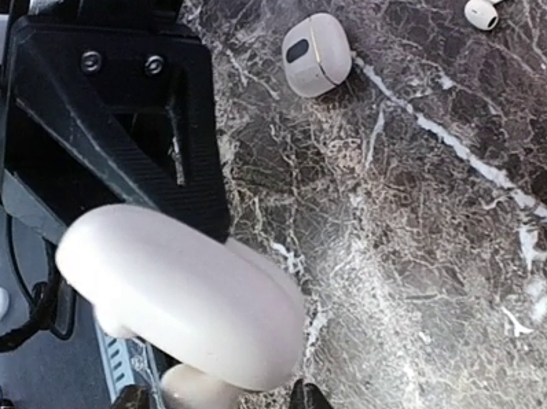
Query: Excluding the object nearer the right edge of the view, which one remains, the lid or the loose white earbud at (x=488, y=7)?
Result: the lid
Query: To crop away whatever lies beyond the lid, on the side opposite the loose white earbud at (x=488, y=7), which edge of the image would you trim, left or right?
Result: left
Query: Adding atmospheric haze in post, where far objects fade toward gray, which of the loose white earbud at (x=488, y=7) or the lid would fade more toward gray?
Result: the loose white earbud
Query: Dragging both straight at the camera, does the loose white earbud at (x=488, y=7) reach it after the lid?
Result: yes
